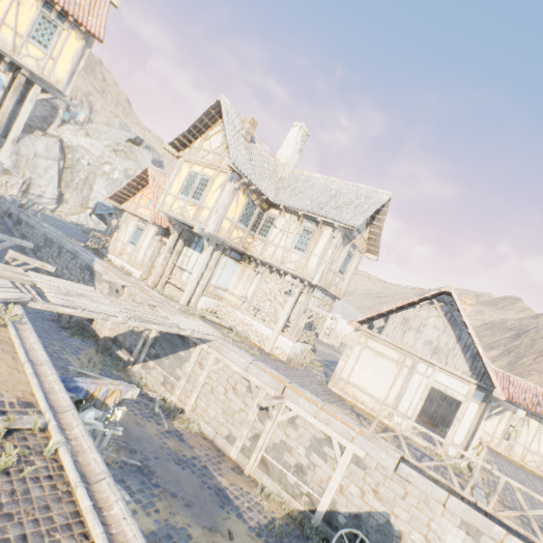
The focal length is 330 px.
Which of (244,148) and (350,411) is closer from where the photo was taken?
(350,411)

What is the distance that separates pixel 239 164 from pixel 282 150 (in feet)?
19.2

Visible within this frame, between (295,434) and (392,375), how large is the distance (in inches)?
194

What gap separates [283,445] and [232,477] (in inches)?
76.5

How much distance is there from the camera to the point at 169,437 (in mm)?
11484

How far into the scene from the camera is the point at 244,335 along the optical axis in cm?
1666

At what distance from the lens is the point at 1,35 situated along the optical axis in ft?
49.6

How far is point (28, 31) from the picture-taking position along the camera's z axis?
51.1 feet

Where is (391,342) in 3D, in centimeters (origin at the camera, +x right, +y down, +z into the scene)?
(506, 300, 1348)

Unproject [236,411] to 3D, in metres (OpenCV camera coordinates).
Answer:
(-1.29, 5.35, 12.37)

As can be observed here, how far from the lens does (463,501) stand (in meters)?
8.31

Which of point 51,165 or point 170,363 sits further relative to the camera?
point 51,165

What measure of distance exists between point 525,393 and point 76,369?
23026 mm

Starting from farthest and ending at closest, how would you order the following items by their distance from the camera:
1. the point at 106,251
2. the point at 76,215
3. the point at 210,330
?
the point at 76,215 → the point at 106,251 → the point at 210,330

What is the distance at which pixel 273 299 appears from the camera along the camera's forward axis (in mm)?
17253

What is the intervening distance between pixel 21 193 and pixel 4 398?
50.6 m

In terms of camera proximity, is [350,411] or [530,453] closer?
[350,411]

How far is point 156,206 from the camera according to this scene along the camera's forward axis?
1795 cm

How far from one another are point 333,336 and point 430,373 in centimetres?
2200

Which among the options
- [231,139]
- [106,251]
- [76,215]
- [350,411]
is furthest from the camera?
[76,215]

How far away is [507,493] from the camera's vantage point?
10661 millimetres

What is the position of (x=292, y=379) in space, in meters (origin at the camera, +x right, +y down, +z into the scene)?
(0.87, 4.35, 12.98)

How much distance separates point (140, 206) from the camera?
2152 centimetres
